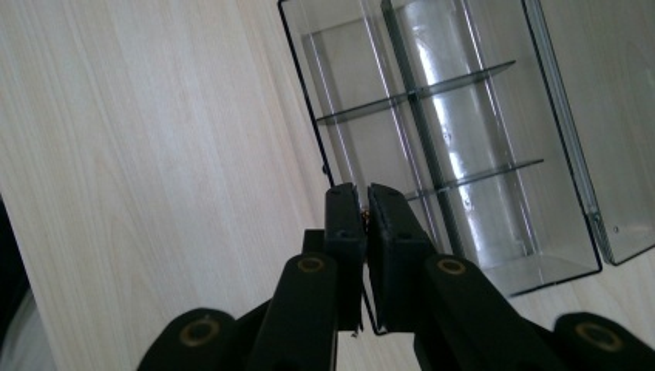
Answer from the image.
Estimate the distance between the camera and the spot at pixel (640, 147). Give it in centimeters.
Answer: Approximately 21.6 cm.
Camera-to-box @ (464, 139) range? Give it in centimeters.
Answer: Approximately 21.7 cm.
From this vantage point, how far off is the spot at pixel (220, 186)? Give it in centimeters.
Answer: Approximately 22.1 cm.
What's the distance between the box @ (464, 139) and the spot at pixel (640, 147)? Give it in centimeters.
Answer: Approximately 11.4 cm.
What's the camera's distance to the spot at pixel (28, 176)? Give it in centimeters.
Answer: Approximately 22.1 cm.
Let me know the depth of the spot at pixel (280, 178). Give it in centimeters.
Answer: Approximately 22.0 cm.
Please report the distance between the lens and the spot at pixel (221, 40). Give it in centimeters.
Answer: Approximately 21.9 cm.
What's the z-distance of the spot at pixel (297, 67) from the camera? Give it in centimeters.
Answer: Approximately 21.4 cm.
